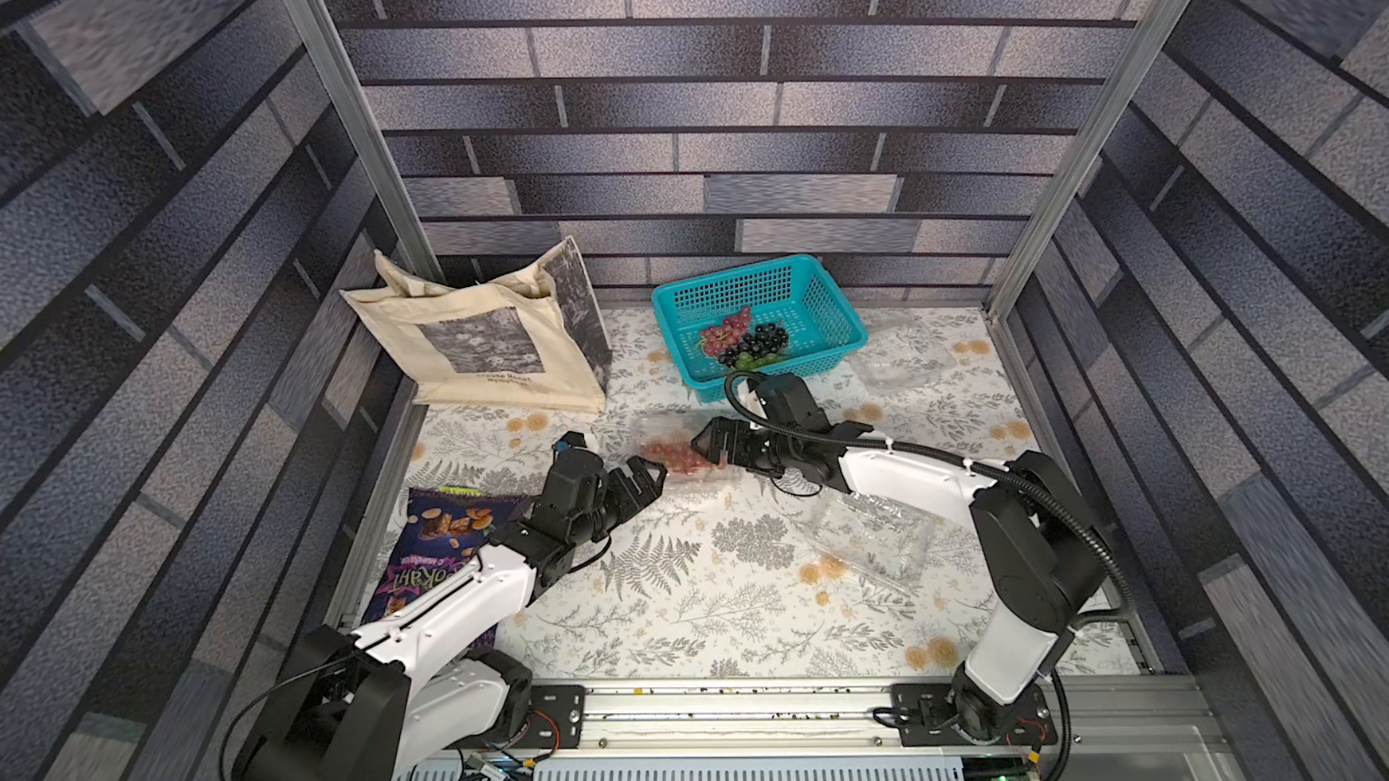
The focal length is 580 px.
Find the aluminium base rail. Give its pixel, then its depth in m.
(791, 753), 0.748 m
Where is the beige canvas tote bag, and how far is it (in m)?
(537, 336), 0.949 m
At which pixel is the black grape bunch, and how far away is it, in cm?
(765, 338), 113.3 cm
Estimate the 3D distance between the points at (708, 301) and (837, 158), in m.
0.36
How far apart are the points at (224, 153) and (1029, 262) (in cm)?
131.3
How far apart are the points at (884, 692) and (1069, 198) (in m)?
0.89
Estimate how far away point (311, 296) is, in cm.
84.6
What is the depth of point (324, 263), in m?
0.88
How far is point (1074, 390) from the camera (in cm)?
102.5
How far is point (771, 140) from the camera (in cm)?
100.0
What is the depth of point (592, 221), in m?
1.12
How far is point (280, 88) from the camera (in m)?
0.78
